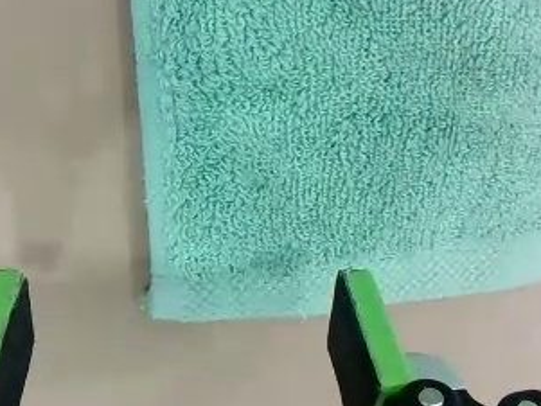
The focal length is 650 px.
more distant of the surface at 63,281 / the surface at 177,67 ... the surface at 63,281
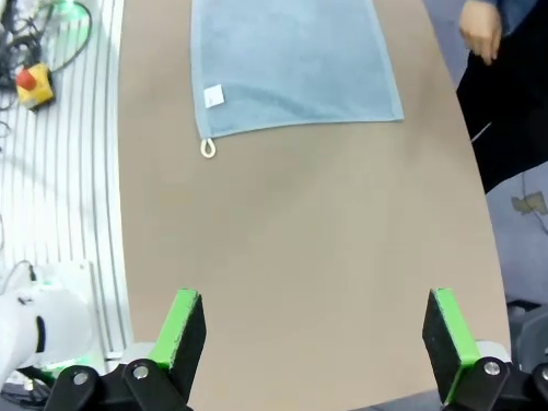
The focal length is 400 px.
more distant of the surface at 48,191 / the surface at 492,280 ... the surface at 48,191
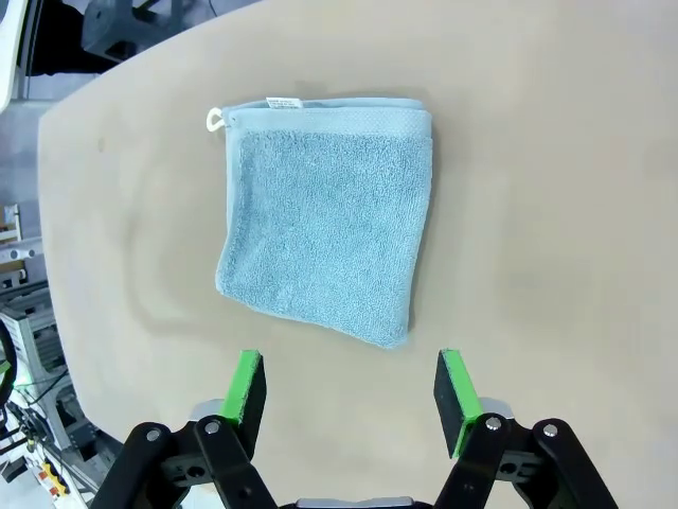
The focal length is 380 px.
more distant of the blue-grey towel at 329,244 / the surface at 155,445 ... the blue-grey towel at 329,244
